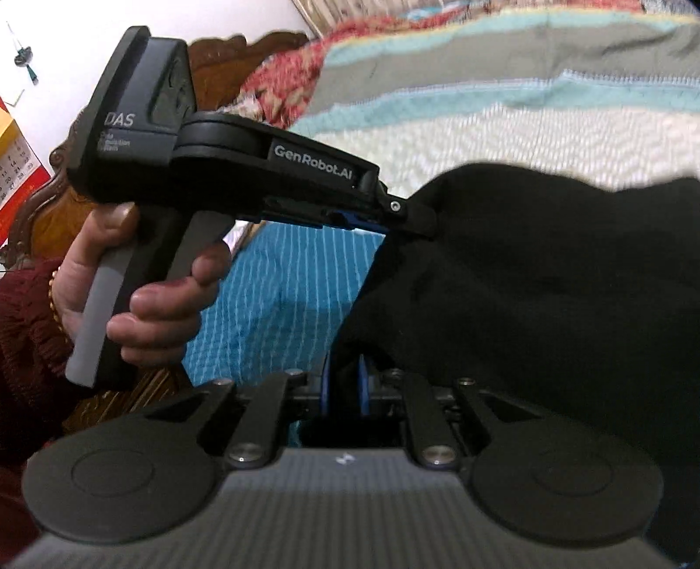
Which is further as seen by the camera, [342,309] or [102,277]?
[342,309]

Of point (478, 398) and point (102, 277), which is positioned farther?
point (102, 277)

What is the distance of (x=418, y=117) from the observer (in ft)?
1.530

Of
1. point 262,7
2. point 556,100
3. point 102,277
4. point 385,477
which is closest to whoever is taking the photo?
point 385,477

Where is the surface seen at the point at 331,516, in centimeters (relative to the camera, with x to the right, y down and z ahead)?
(-0.1, 3.6, 4.1)

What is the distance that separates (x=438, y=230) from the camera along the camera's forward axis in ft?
0.523

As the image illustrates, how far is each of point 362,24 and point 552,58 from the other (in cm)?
80.2

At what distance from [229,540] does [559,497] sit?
0.053 metres

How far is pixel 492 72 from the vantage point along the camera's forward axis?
0.412 m

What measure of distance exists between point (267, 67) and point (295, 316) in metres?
1.142

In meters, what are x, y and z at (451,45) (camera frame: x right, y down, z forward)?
(0.224, -0.482, 0.512)

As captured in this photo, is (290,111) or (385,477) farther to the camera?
(290,111)

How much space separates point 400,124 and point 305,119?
0.394m

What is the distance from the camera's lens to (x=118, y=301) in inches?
5.18

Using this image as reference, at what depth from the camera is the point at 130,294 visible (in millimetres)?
133

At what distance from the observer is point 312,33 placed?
120.2 cm

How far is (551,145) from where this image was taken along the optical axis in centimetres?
25.0

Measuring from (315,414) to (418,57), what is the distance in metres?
0.725

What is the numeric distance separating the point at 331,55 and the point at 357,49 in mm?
98

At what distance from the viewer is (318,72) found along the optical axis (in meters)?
0.827

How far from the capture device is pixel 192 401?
7.7 centimetres

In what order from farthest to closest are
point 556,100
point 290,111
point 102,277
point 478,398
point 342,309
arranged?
point 290,111
point 556,100
point 342,309
point 102,277
point 478,398

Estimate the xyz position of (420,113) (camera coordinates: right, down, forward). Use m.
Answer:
(0.131, -0.280, 0.480)
